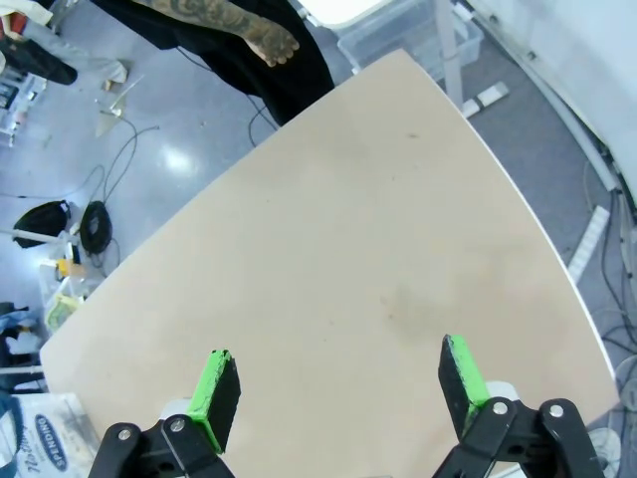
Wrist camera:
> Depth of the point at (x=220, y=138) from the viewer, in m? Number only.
1.734
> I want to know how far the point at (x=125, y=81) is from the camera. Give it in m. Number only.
2.225
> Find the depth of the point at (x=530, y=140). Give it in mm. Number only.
1273
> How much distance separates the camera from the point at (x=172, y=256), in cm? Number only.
60.2
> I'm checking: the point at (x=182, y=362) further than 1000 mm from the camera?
No.
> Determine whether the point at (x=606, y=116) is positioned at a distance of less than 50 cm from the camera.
No.
